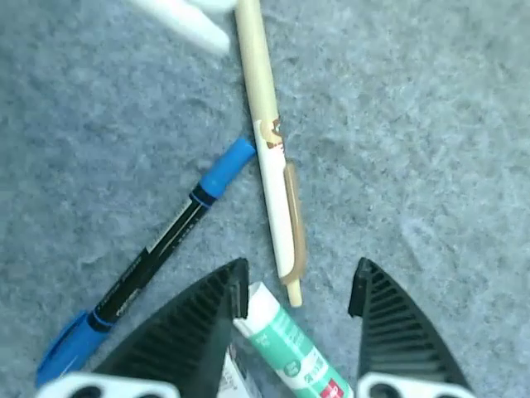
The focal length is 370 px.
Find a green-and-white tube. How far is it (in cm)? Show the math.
Location: (290, 349)
Edges: (271, 368), (307, 336)
Apparent span = √((307 - 271)² + (368 - 336)²) = 48 px
Physical span ≈ 1.9 cm
Distance = focal length × physical span / apparent span = 370 × 1.9 / 48 = 14.6 cm
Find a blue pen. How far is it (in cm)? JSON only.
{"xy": [153, 253], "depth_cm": 15.6}
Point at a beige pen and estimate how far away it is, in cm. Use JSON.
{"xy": [269, 141], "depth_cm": 14.7}
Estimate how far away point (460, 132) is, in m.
0.158
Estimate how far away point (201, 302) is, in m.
0.104
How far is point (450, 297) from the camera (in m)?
0.166
